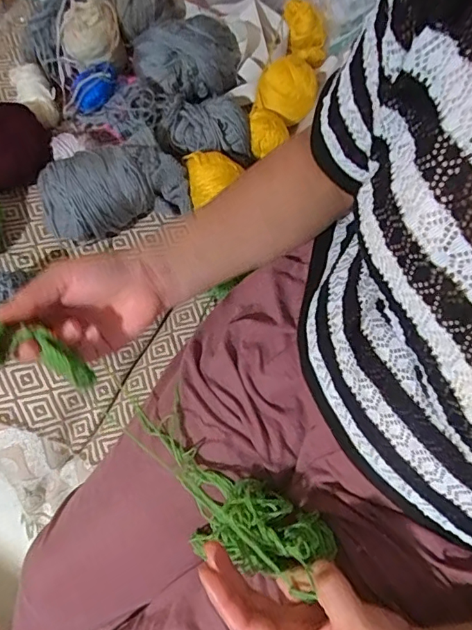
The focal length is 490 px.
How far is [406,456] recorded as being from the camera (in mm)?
340

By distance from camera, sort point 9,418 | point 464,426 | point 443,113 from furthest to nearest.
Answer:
point 9,418, point 464,426, point 443,113

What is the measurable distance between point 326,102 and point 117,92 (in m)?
0.328

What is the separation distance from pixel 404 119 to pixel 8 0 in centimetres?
70.2

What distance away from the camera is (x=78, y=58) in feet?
2.034

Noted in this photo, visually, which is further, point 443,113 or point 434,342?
point 434,342

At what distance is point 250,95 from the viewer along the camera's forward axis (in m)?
0.648

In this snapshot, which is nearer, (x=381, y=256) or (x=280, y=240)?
(x=381, y=256)

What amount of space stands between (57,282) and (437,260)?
0.237 metres

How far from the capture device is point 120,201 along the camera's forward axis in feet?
1.748

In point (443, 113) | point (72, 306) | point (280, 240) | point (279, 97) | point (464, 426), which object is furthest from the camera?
point (279, 97)

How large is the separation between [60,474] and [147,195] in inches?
12.38

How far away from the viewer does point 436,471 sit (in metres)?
0.333

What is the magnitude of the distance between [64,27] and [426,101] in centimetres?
53.6

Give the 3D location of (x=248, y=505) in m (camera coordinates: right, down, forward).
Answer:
(0.009, 0.145, 0.375)

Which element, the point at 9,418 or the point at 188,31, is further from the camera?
the point at 188,31

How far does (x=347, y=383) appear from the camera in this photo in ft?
1.181

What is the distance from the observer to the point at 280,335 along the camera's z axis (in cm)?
42.6

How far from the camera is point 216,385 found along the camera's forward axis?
1.416 feet

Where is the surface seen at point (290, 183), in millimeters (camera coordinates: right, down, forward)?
(44, -106, 401)

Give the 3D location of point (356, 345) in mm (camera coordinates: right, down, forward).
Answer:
(88, 22, 362)

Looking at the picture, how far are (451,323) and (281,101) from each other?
44.9cm

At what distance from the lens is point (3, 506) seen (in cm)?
76.9
